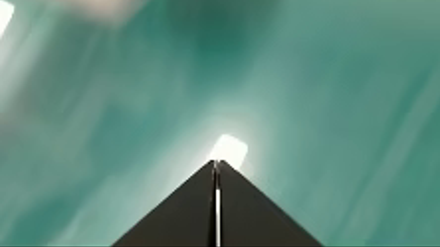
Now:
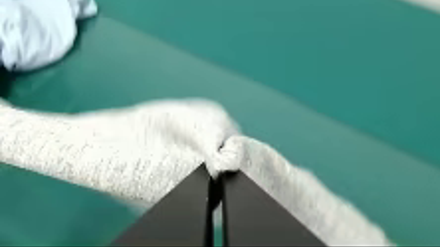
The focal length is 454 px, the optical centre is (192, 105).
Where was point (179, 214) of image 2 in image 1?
on the gripper
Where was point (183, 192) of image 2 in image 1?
on the gripper
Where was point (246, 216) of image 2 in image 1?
on the gripper
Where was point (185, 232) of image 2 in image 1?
on the gripper
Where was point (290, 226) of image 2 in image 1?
on the gripper
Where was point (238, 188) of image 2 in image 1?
on the gripper
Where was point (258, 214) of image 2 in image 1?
on the gripper
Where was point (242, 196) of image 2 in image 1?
on the gripper
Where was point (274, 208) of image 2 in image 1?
on the gripper
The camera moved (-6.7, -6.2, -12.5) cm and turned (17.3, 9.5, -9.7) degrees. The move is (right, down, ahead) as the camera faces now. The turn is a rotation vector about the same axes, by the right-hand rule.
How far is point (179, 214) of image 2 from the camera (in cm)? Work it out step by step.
Match in image 1: it moves with the camera, so can't triangulate
Depth by eye ≈ 12.0 cm
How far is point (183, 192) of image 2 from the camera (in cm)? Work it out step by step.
Match in image 1: it moves with the camera, so can't triangulate
Depth by eye ≈ 13.6 cm
